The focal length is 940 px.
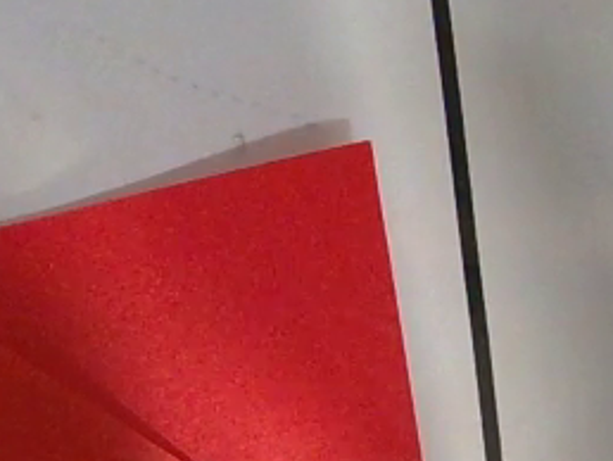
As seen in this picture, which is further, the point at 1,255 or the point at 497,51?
the point at 497,51

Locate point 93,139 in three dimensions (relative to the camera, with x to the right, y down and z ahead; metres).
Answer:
(-0.020, -0.009, 0.089)

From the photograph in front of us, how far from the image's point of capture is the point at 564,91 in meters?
0.152

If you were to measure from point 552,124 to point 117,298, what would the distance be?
0.085m

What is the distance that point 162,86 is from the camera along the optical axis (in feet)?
0.313

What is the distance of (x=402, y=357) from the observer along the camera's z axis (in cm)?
11.7

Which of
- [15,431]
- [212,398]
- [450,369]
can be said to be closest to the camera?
[15,431]

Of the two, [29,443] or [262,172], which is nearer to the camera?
[29,443]

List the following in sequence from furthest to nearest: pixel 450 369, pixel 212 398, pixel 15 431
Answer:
pixel 450 369
pixel 212 398
pixel 15 431

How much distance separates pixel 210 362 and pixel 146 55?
31 mm

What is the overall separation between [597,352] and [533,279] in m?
0.022

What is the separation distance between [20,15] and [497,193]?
0.076 metres

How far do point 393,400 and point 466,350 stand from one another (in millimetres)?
20

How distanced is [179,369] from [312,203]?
27mm

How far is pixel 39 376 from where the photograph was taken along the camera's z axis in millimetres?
75

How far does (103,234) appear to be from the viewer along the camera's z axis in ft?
0.287

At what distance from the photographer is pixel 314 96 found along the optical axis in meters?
0.112

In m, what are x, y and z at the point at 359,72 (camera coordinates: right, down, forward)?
(0.006, -0.019, 0.118)

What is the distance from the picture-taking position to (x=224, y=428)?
93mm

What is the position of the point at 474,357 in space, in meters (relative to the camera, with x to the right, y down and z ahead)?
(0.023, 0.018, 0.132)

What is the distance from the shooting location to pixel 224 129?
101 mm

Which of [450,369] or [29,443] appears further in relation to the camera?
[450,369]

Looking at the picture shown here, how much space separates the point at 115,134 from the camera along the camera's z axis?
9.1 cm
